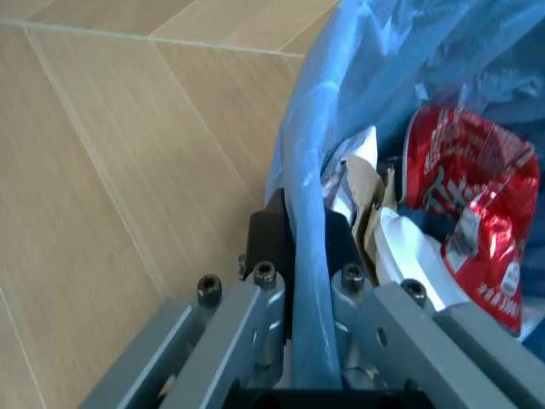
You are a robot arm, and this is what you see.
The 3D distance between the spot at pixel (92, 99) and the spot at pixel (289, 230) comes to 41.2 centimetres.
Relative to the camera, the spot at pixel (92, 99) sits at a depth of 40.1 centimetres.
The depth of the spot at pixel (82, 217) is 34.6 centimetres.
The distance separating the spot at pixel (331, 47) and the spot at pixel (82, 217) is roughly 35.1 centimetres.
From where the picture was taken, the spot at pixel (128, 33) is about 43.3 centimetres away.
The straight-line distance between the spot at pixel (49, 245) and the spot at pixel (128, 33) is 26.5 centimetres.
